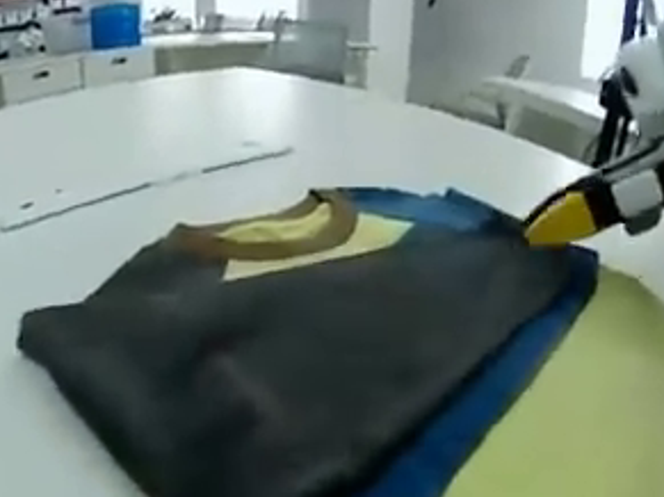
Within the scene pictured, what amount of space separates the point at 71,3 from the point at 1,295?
17.765 feet

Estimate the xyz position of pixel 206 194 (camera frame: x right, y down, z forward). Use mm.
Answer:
(-97, -44, 370)

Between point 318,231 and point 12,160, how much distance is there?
0.37 metres

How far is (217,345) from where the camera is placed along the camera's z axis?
7.87 inches

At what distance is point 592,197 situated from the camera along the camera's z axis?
305 millimetres

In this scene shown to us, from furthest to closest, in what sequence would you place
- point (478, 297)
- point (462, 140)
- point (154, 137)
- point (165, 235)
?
1. point (462, 140)
2. point (154, 137)
3. point (165, 235)
4. point (478, 297)

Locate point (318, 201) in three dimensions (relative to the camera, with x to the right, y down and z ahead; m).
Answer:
(-0.010, -0.035, 0.363)

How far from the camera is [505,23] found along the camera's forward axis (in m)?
4.16

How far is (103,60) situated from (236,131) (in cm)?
199.3

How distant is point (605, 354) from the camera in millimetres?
242

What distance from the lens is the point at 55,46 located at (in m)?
2.28

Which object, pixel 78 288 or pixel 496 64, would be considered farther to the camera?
pixel 496 64

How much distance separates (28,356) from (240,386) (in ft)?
0.33

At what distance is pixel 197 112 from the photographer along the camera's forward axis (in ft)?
2.07

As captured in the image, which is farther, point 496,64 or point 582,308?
point 496,64

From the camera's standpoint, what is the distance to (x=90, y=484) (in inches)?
5.21

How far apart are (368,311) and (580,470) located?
0.412ft

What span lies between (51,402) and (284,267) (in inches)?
5.61

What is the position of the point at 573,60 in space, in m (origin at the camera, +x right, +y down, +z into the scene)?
(2.345, -1.837, 3.904)

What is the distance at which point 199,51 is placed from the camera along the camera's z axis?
271.0cm

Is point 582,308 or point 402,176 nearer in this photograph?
point 582,308

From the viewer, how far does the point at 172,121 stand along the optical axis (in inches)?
22.96

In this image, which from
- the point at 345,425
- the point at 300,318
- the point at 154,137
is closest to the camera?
the point at 345,425
